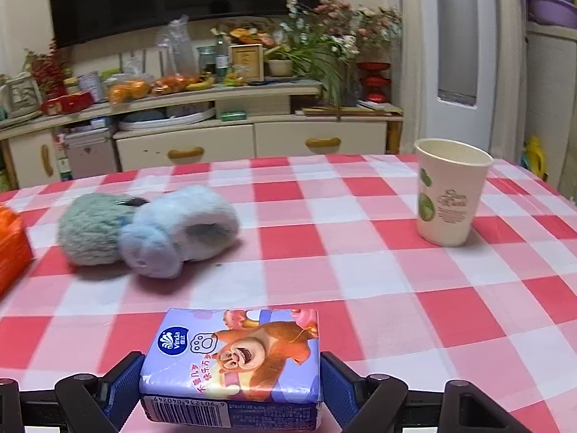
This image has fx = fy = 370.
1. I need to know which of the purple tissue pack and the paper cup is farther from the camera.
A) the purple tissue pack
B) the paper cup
B)
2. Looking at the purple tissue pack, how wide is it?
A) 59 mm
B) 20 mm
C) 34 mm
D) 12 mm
A)
